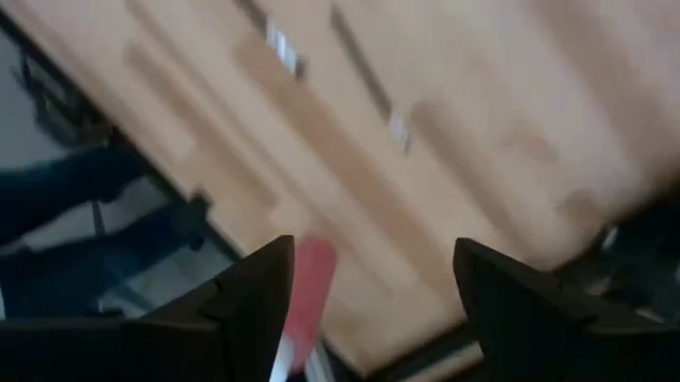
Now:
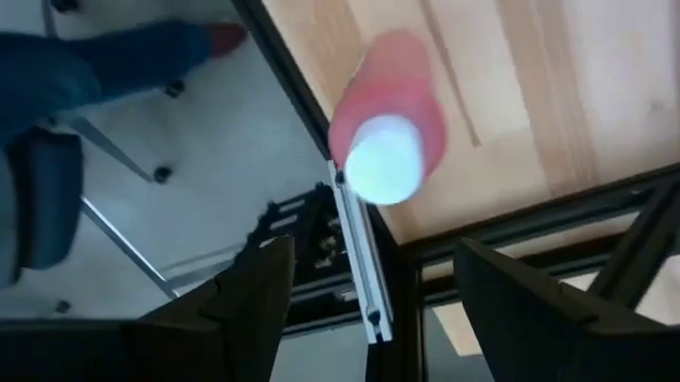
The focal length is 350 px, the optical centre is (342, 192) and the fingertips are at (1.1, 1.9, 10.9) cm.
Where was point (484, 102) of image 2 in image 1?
[383, 267]
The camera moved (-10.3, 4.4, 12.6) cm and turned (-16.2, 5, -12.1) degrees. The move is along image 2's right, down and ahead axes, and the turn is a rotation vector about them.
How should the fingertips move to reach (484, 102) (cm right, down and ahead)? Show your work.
Match in image 1: (383, 267)
Lens distortion: small
Without the rotation = (383, 267) rotated by (16.2, -5, 12.1) degrees = (346, 171)
Disparity in x = 346 - 484 = -138 px
Pixels from centre = 346 - 342 = 4 px
Depth = (focal length * move right - pixels from centre * move ahead) / disparity = (350 * (-10.3) - 4 * 12.6) / (-138) = (-3605 - 50.4) / (-138) = -3655.4 / (-138) = 26.5 cm
Right of the camera = (x - centre x) * depth / focal length = (484 - 342) * 26.5 / 350 = 10.8 cm
Down from the camera = (y - centre y) * depth / focal length = (102 - 192) * 26.5 / 350 = -6.8 cm
Offset = (right, down, depth) - fingertips = (10.8, -6.8, 26.5) - (1.1, 1.9, 10.9) = (9.7, -8.7, 15.6) cm
If I closed now, would that point be between the fingertips? no
